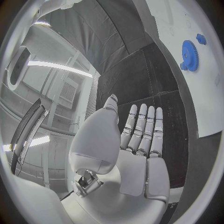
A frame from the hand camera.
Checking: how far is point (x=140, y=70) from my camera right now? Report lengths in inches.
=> Around 28.3 in.
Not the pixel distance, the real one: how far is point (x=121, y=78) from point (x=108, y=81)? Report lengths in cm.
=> Around 26.7 cm.
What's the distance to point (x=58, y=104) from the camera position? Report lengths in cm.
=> Around 142.6 cm.
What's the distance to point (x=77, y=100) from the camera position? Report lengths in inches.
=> Around 82.6 in.
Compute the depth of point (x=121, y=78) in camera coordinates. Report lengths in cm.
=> Around 90.3 cm.
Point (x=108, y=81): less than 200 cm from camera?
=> Yes.
